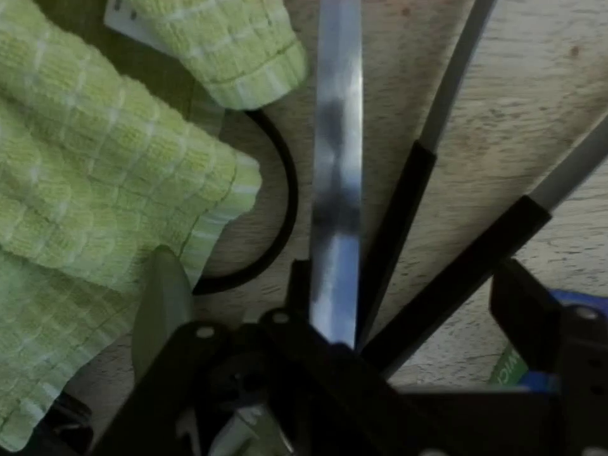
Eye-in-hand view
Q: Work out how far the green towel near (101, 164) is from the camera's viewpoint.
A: roughly 0.143 m
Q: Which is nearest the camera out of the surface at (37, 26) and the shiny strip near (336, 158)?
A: the surface at (37, 26)
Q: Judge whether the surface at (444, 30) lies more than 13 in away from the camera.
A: no
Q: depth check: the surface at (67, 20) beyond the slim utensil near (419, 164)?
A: no
